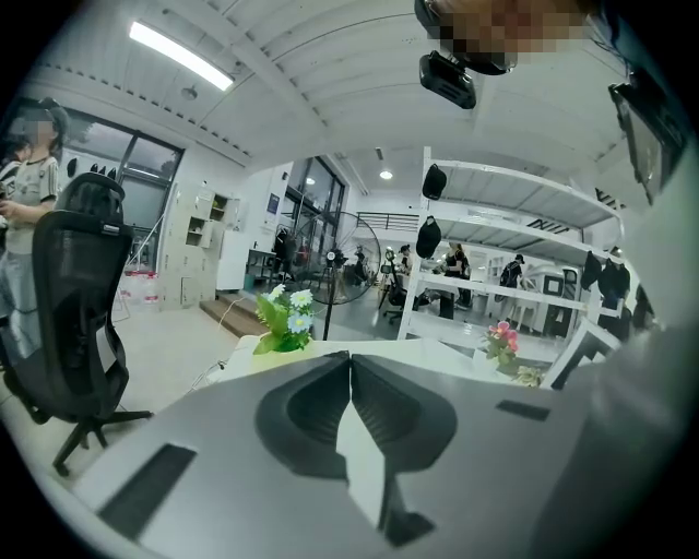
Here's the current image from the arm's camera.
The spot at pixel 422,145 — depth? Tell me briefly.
Approximately 1.54m.

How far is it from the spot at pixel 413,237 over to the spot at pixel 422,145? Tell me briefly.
Somewhere around 5.06m.

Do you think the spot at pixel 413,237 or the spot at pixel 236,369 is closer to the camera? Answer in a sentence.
The closer one is the spot at pixel 236,369.

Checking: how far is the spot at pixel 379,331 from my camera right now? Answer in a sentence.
I'd estimate 1.93m.

